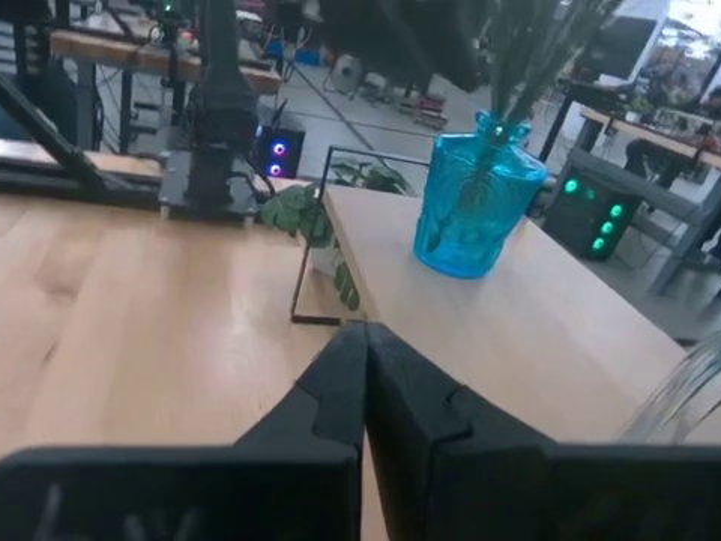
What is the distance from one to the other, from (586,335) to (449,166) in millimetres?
128

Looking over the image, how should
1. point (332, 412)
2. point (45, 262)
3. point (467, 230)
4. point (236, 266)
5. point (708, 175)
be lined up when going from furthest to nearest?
point (708, 175), point (236, 266), point (45, 262), point (467, 230), point (332, 412)

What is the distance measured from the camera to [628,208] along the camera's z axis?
3171 millimetres

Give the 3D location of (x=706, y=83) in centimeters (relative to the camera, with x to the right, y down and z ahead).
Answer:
(224.5, -122.0, 334.8)

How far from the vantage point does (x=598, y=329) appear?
30.8cm

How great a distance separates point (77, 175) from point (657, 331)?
1.980 feet

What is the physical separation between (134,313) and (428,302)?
283 mm

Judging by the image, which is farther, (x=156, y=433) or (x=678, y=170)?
(x=678, y=170)

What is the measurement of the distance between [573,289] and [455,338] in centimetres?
13.8

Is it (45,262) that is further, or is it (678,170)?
(678,170)

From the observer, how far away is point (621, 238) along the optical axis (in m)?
3.297

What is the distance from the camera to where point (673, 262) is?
3.077 m

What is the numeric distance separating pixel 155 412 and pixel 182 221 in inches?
12.34

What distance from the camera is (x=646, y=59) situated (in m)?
3.572

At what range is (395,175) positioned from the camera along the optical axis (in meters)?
0.556

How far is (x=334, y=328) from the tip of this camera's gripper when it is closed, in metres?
0.383

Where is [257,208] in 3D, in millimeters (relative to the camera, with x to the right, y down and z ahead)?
(-139, -84, 643)

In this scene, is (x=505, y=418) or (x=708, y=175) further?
(x=708, y=175)

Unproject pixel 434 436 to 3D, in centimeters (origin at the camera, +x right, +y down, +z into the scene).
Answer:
(0.9, 2.1, 6.2)

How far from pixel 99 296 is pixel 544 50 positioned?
40.5 cm

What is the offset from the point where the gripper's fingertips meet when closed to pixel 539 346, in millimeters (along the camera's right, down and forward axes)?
(95, 23, 162)

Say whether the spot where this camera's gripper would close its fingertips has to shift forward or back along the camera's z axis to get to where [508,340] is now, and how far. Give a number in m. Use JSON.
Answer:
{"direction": "forward", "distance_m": 0.160}

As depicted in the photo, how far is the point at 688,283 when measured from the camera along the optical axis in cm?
326.1

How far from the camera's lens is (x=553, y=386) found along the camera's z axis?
24.2cm

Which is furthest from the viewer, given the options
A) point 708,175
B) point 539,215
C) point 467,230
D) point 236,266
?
point 539,215

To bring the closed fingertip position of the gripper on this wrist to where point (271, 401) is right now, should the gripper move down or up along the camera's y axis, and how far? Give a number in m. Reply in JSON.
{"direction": "down", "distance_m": 0.086}

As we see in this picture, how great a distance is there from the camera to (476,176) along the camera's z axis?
29.9cm
